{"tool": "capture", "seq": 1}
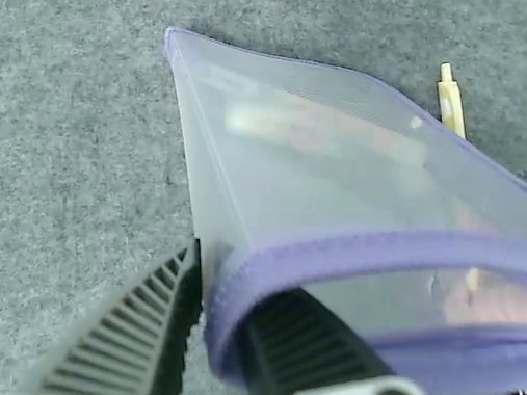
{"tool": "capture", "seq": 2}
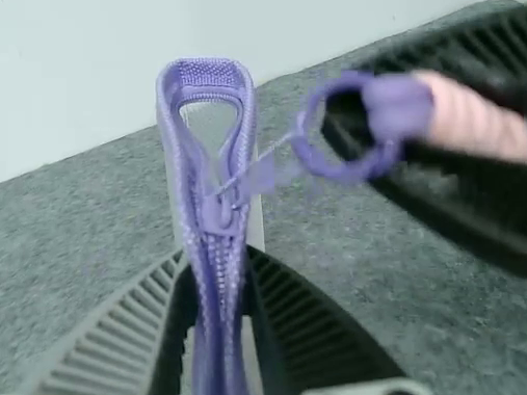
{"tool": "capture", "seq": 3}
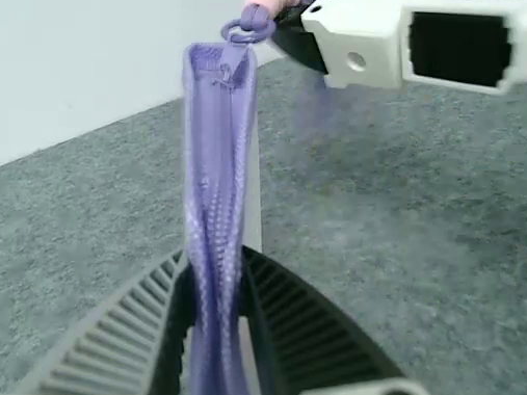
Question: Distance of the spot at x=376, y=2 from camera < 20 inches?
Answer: yes

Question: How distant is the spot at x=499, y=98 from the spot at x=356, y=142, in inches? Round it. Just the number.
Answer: 7

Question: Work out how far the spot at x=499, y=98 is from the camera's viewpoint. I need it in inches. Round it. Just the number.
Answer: 20

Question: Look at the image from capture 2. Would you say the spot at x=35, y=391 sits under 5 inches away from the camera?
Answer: yes

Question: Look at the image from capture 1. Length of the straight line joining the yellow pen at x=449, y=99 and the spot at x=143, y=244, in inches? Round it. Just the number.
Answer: 8

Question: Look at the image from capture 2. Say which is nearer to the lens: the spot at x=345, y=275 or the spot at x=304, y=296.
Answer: spot at x=304, y=296

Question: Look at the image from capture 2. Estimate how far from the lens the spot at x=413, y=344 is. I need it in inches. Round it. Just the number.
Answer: 13

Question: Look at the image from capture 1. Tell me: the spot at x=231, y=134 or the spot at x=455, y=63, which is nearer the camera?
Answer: spot at x=231, y=134

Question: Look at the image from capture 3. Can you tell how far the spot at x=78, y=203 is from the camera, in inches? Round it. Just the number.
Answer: 18

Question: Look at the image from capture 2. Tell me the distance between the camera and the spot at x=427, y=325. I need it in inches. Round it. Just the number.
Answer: 13

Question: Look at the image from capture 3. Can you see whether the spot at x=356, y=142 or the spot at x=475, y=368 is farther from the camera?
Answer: spot at x=356, y=142

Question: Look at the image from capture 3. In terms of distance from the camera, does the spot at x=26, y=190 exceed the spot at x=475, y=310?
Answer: yes

